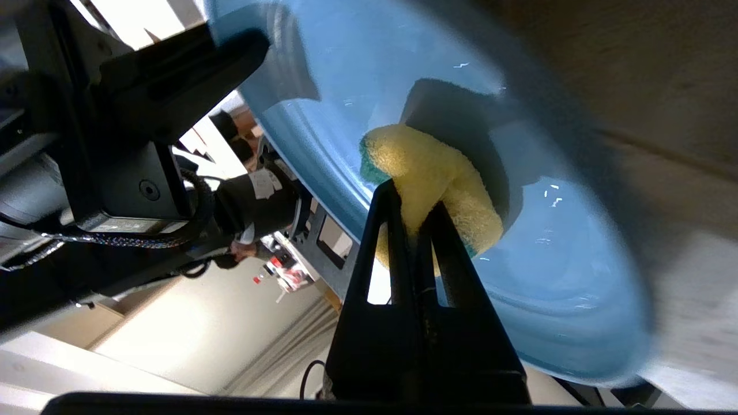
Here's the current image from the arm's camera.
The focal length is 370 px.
I'd like the distance from the camera to the spot at pixel 487,125.
1: 0.4 meters
2: 0.1 meters
3: 0.2 meters
Answer: 2
is the spot at pixel 82,290 closer than 0.2 meters to the camera
1: Yes
2: No
Answer: 2
Judging from the image, how far is the spot at pixel 103,342 from the spot at pixel 487,125?
1: 4.1 meters
2: 1.9 meters
Answer: 1
Identify whichever of the spot at pixel 19,192 and the spot at pixel 172,314 lies farther from the camera.
1: the spot at pixel 172,314
2: the spot at pixel 19,192
Answer: 1
